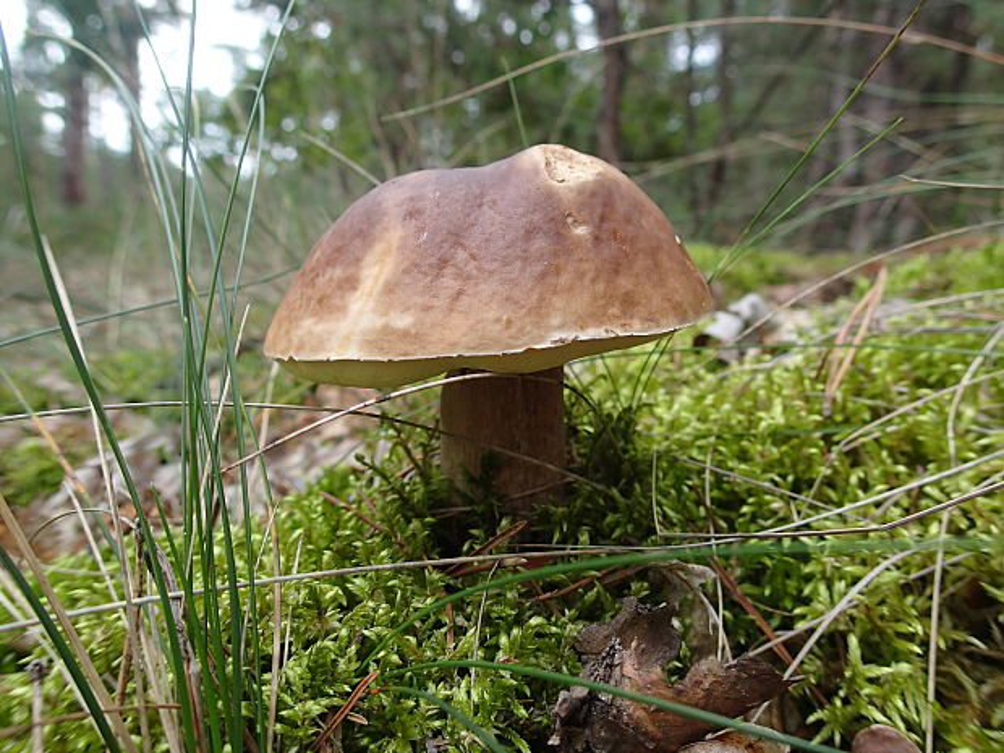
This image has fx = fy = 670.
If I'm looking through this camera, how far away is the thick mushroom stem near [509, 433] (centimeters)?
20.3 centimeters
How far into the scene is the mushroom cap near [488, 274], counting from the camera (centimeters)?
15.4 centimeters
What depth would a depth sensor at the camera report for the spot at pixel [441, 302] (centimeters)?
15.2 centimeters
Estimate the camera's range to the spot at pixel [632, 494]. Use centimeters.
21.1 centimeters
please estimate depth for the spot at pixel [828, 570]
Use centimeters.
19.5 centimeters
